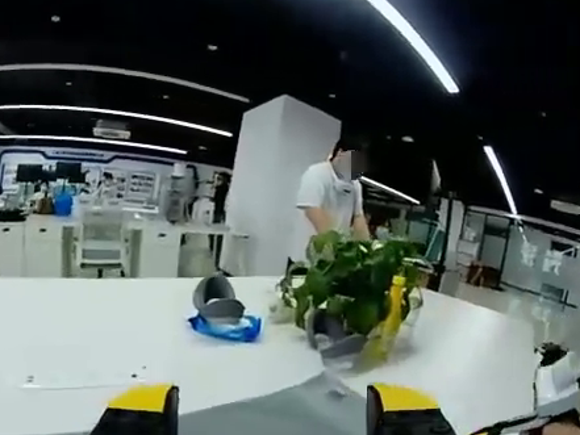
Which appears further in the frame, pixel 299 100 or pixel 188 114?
pixel 188 114

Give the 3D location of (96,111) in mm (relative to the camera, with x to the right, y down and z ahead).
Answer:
(-3493, -2139, 3987)

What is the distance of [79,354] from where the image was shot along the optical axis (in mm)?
371

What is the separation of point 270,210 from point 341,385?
2929 mm

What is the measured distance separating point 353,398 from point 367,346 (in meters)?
0.215

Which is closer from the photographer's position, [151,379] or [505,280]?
[151,379]

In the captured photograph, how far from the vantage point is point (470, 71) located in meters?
2.103

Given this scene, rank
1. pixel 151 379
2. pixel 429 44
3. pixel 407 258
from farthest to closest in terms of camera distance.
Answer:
pixel 429 44, pixel 407 258, pixel 151 379

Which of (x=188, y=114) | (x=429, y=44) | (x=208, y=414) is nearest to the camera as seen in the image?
(x=208, y=414)

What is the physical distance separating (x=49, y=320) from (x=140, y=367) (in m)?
0.307

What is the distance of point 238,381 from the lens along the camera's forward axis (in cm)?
43.2

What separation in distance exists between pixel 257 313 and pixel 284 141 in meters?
2.966

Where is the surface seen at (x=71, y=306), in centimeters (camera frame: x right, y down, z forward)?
(-58.3, 21.1, 54.6)

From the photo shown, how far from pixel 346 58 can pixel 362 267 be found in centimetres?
282.3

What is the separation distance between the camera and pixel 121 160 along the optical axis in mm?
5364

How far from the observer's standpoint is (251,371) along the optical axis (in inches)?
18.73

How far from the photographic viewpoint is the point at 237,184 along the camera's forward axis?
13.205 ft

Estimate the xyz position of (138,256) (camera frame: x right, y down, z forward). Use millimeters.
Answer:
(-1461, 338, 2400)

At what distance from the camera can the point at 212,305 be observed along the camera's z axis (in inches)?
22.96

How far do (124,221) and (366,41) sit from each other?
290.2cm

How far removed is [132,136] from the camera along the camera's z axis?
5.313 meters

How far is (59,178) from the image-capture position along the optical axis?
4201mm

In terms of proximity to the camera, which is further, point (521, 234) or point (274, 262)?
point (521, 234)
